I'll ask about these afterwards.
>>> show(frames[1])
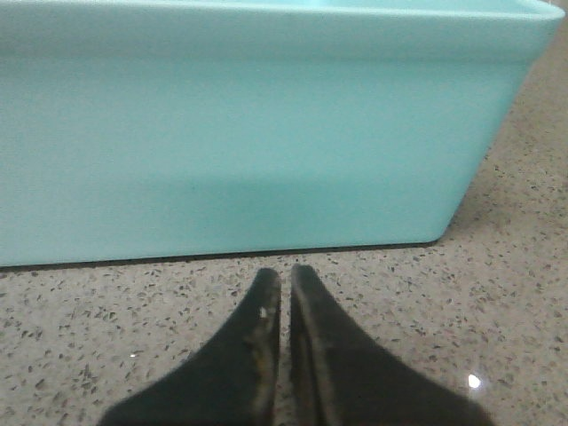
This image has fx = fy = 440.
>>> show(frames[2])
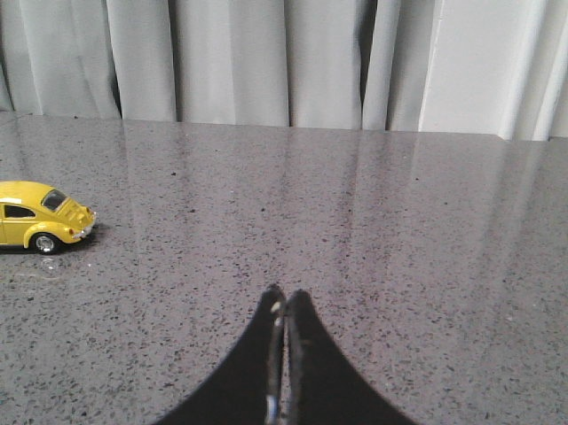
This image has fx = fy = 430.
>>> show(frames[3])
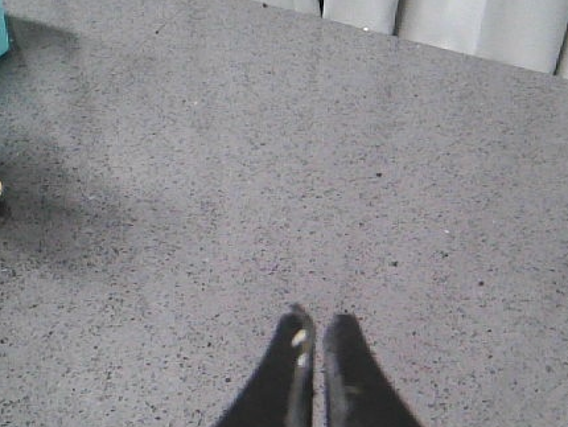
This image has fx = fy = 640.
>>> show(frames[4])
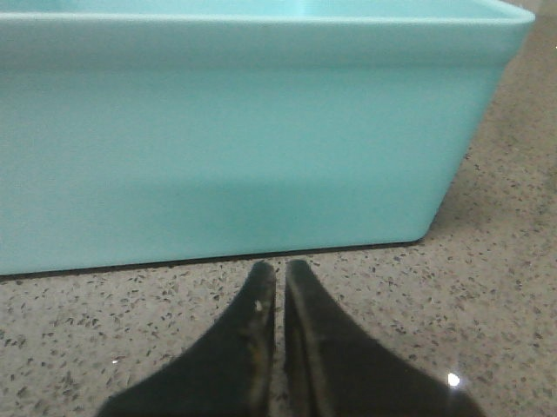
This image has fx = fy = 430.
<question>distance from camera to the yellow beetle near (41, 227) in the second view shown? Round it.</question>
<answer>roughly 12 in</answer>
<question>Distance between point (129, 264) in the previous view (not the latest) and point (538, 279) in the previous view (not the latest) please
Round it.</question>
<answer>roughly 11 in</answer>
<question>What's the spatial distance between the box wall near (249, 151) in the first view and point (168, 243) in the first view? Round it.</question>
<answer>roughly 2 in</answer>
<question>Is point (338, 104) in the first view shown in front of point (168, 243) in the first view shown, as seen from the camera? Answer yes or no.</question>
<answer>yes</answer>
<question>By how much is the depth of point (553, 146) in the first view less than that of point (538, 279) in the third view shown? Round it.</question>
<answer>6 in</answer>
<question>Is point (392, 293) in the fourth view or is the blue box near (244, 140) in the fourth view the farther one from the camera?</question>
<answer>point (392, 293) in the fourth view</answer>
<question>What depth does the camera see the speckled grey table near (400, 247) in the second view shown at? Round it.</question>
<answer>roughly 13 in</answer>
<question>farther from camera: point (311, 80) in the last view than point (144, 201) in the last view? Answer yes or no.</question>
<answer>no</answer>
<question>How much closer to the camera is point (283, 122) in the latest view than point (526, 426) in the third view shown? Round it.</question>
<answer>9 in</answer>
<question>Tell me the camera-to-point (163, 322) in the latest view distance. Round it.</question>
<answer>roughly 6 in</answer>
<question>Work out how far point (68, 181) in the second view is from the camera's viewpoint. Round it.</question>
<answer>roughly 17 in</answer>
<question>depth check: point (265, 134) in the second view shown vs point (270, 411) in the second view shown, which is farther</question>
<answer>point (265, 134) in the second view shown</answer>
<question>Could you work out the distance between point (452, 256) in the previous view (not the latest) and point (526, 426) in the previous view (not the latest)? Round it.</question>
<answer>roughly 5 in</answer>
